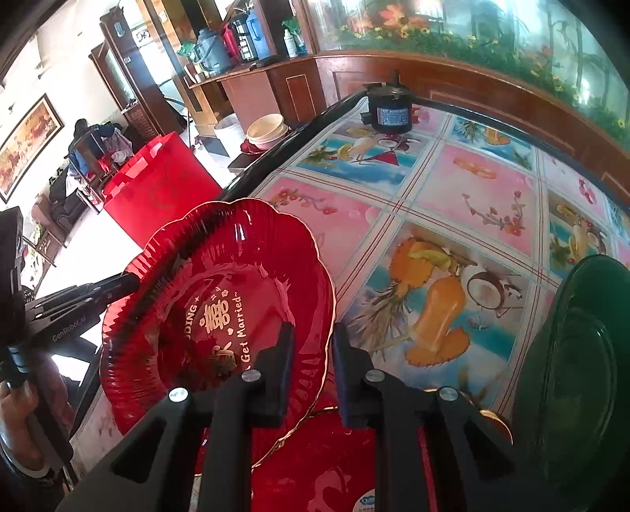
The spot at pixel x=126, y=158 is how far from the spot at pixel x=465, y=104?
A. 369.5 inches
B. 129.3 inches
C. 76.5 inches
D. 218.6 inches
B. 129.3 inches
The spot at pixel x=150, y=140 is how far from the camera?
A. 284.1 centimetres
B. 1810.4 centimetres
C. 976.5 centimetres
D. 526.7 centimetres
A. 284.1 centimetres
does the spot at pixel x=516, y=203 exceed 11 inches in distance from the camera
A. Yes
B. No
B. No
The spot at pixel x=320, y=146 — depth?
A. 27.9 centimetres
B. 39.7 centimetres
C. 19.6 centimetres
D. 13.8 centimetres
A. 27.9 centimetres
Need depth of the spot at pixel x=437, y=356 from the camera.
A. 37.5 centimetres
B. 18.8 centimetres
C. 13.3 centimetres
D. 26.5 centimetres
C. 13.3 centimetres
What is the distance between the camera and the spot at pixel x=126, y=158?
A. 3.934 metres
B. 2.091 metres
B. 2.091 metres
